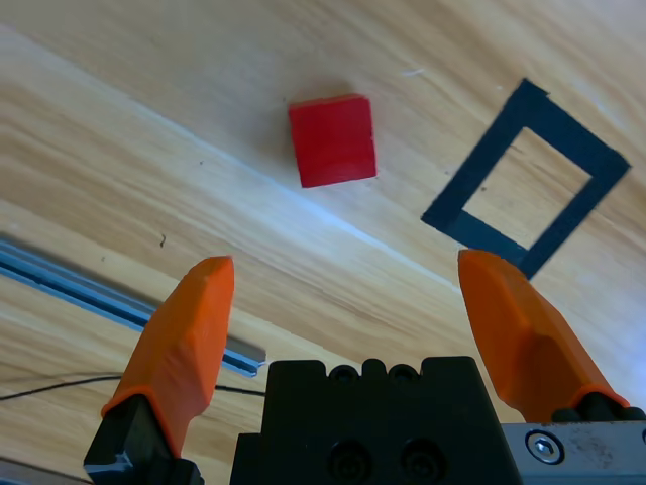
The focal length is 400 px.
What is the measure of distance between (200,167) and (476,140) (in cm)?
16.9

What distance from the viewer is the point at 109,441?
0.072 metres

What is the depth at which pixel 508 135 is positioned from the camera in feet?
0.804

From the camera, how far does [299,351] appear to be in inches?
11.64

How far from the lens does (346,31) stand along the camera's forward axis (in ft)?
0.703

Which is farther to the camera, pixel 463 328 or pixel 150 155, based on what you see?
pixel 463 328

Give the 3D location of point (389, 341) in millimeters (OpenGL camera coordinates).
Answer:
(51, -72, -300)

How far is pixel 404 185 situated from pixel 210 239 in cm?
12.8

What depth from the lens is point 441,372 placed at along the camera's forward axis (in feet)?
0.254

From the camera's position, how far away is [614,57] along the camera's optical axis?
23.2 cm

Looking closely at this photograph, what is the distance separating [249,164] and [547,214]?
202 millimetres

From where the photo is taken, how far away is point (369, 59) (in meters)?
0.221

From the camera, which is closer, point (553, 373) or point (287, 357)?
point (553, 373)

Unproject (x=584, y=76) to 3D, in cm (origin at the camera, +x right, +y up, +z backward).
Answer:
(15.7, 10.1, -23.5)

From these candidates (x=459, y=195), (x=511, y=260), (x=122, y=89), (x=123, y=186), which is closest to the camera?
(x=122, y=89)

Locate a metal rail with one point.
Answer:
[111,298]

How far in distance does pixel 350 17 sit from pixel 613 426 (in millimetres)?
213

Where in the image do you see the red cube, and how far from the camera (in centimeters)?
(332, 138), 19.7 centimeters

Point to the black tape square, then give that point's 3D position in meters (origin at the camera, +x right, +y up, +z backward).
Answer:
(486, 158), at (0.103, 0.055, -0.250)

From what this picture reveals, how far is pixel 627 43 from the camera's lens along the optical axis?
22.9cm
